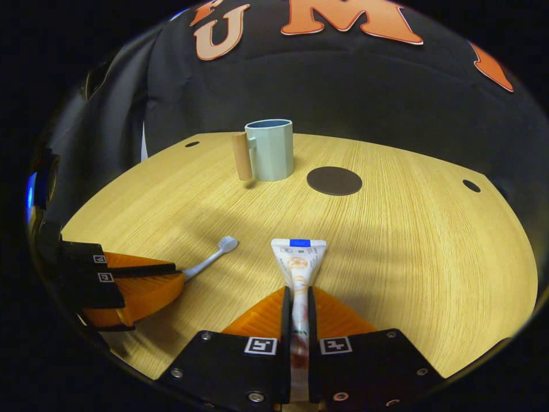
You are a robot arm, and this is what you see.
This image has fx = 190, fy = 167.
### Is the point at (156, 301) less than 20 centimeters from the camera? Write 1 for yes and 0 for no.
1

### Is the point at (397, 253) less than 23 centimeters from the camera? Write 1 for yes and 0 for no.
1

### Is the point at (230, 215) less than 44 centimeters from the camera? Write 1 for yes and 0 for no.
1

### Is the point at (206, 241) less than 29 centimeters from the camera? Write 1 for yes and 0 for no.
1

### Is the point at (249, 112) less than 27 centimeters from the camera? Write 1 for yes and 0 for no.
0

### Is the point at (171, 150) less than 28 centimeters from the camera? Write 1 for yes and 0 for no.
0

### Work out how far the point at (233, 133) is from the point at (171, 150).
24.6 centimeters

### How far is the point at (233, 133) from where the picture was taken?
60.5 centimeters

